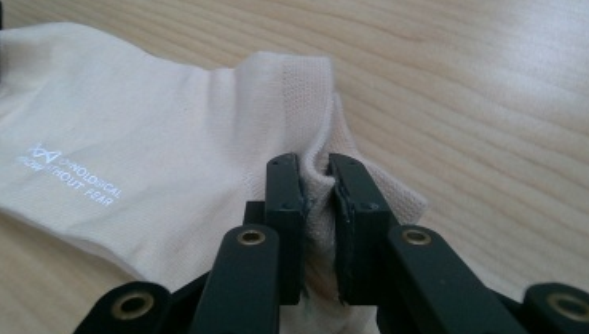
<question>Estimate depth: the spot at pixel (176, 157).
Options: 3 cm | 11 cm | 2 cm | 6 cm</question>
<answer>11 cm</answer>
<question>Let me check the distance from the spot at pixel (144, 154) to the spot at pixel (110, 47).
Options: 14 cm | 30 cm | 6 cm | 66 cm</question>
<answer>6 cm</answer>
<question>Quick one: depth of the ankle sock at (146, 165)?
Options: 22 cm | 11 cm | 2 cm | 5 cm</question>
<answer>11 cm</answer>
